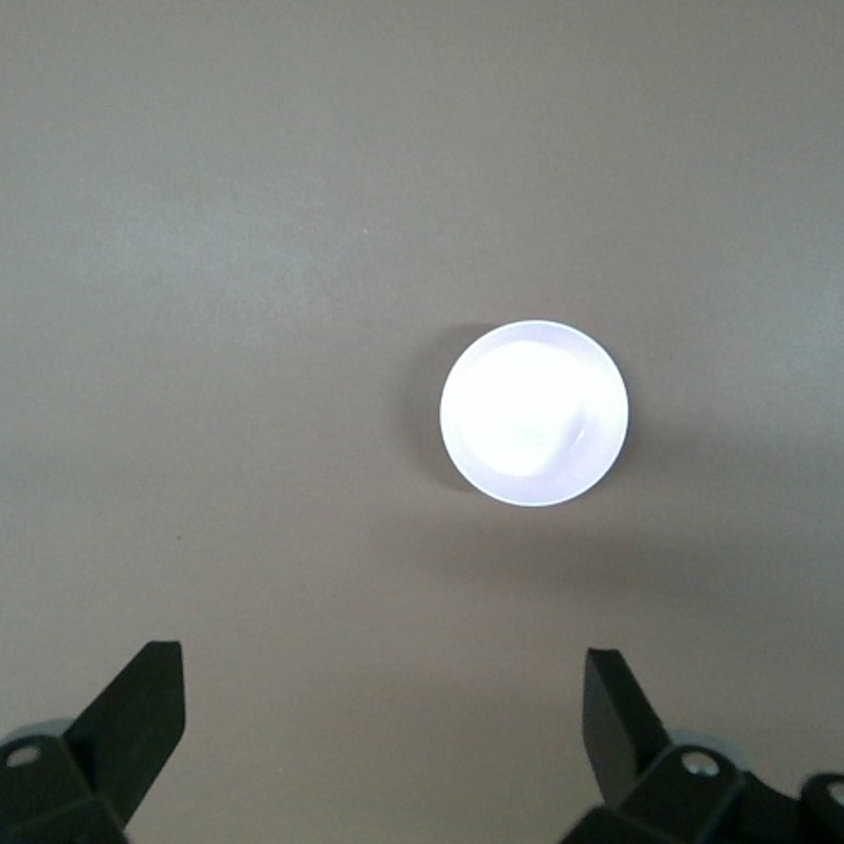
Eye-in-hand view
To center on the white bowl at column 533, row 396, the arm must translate right.
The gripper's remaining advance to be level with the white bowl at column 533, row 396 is 30.8 cm.
